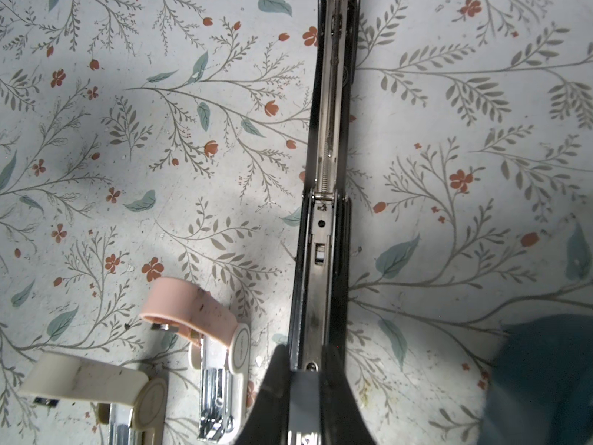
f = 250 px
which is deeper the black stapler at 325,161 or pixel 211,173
pixel 211,173
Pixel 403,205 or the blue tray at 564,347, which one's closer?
the blue tray at 564,347
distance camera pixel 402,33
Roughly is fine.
approximately 17 cm
